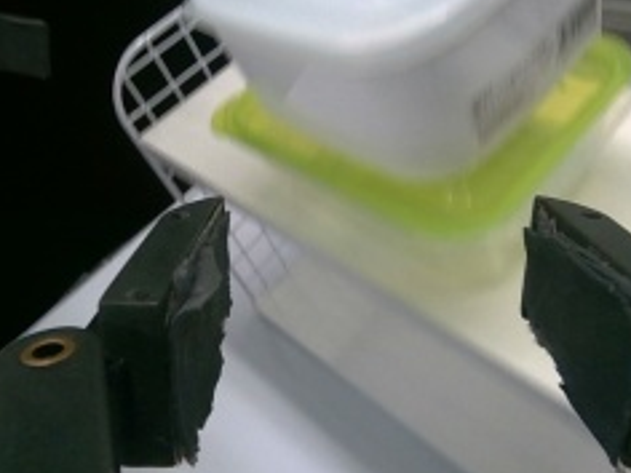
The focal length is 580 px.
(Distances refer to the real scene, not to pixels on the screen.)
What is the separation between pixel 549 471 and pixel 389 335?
0.142 meters

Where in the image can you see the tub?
(405, 9)

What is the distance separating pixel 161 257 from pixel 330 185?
0.466 feet

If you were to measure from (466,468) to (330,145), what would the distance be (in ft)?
0.793

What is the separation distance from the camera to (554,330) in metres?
0.093

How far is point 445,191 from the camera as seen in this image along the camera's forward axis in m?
0.194

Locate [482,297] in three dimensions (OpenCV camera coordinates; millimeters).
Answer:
(61, 22, 213)

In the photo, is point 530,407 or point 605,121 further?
point 530,407

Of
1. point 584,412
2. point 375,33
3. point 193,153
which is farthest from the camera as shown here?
point 193,153

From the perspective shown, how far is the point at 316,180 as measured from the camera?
226 mm

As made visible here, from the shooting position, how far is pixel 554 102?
202 millimetres

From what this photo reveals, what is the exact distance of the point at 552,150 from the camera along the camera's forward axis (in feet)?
0.616

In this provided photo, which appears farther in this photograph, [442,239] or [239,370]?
[239,370]

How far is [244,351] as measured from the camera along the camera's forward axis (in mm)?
496

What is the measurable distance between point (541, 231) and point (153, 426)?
6.8cm

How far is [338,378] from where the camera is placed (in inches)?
17.68

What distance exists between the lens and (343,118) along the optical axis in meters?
0.199

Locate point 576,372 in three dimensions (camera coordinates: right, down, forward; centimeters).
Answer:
(3.9, 2.0, 8.7)
